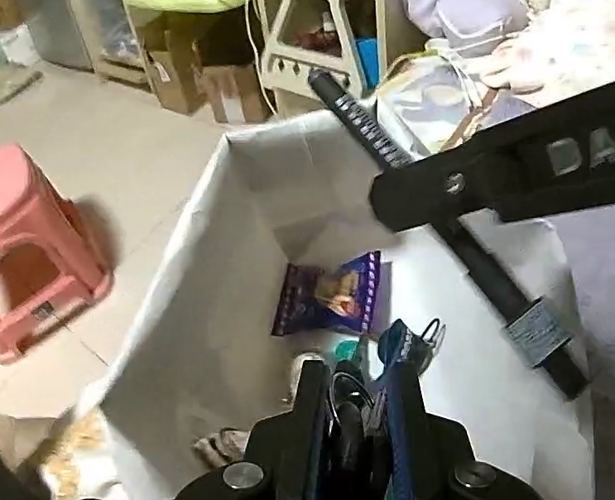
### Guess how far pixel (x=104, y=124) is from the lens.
~132.4 centimetres

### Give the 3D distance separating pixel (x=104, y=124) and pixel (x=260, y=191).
~115.8 centimetres

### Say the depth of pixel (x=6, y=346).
~82.3 centimetres

